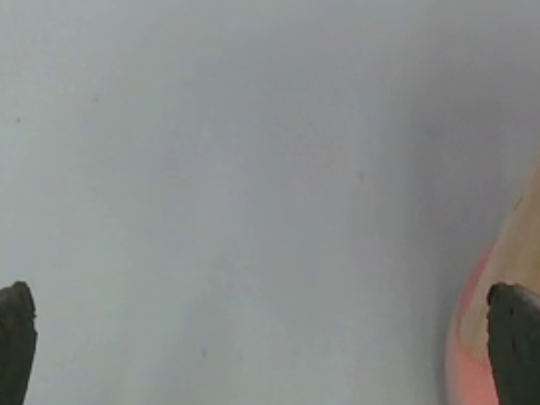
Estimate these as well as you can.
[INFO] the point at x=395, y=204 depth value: 0.375 meters.
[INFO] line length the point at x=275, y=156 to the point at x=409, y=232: 0.078 meters.
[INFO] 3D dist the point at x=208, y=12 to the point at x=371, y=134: 0.134 meters.
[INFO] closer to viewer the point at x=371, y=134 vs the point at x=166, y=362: The point at x=166, y=362.
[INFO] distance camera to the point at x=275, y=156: 0.394 meters.
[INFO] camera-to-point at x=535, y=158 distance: 0.223 meters.
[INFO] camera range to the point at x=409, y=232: 0.365 meters.
